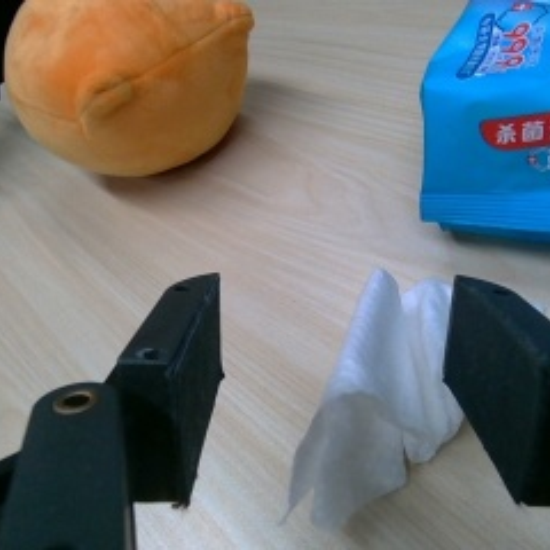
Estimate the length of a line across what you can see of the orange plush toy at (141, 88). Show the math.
Physical span ≈ 12.3 cm
Edge pixels: (8, 88), (241, 88)
Span in pixels = 241 − 8 = 233 px
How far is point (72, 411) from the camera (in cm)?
6.5
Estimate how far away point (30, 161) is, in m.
0.388
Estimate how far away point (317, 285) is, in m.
0.210
